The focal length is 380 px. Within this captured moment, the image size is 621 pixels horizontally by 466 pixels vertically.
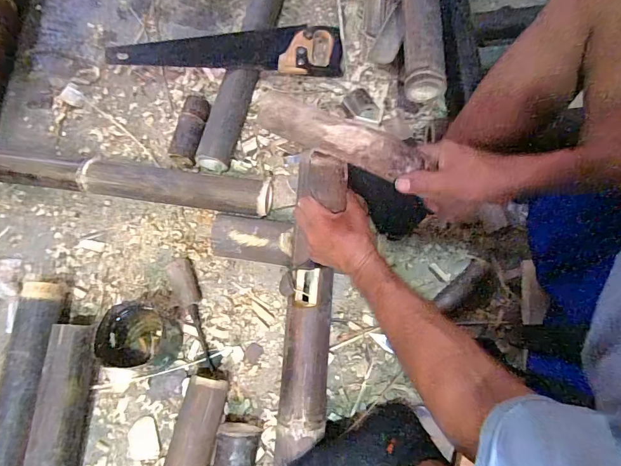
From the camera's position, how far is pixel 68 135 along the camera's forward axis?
0.768 meters

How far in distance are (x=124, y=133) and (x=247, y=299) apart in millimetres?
427

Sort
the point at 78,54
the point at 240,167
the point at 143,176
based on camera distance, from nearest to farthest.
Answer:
the point at 143,176, the point at 240,167, the point at 78,54

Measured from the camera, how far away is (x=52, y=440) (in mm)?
531

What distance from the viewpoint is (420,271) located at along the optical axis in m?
0.695

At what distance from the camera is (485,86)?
0.522 metres

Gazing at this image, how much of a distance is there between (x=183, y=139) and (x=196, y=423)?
49.5cm

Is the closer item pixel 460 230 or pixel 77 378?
pixel 77 378

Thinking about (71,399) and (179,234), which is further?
(179,234)

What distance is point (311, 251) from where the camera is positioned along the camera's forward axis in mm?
541

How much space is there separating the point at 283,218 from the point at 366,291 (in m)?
0.285

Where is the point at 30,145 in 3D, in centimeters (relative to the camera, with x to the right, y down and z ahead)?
(-56.5, -17.6, 75.1)

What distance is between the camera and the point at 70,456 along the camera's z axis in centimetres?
54.2

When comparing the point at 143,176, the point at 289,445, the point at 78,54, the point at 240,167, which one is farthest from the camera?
the point at 78,54

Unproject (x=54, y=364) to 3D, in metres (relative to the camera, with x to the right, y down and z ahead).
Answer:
(-0.389, 0.200, 0.559)

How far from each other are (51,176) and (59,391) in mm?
376

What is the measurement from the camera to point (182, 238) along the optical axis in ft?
2.277

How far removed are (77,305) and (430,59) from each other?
74.8 cm

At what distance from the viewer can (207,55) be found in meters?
0.729

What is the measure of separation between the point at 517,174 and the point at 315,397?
0.402 meters

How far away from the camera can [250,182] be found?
0.692m

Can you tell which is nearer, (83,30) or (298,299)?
(298,299)

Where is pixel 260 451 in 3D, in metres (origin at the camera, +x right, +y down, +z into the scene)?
(-0.081, 0.351, 0.597)
